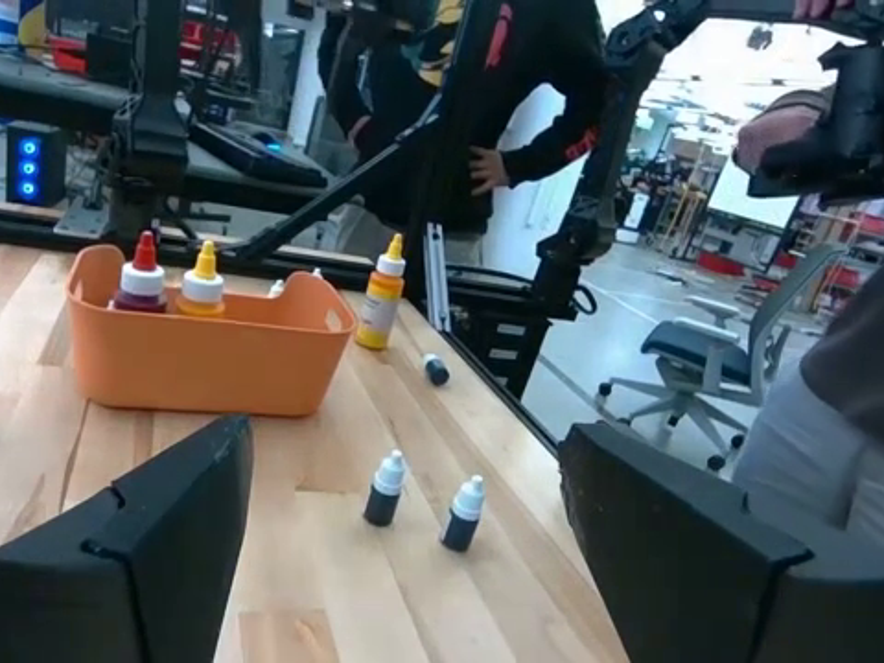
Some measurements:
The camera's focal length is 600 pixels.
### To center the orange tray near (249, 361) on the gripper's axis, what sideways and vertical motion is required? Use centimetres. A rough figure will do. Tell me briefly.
Move the gripper 9 centimetres left and 11 centimetres down.

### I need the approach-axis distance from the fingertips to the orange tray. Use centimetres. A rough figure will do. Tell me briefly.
30 centimetres.

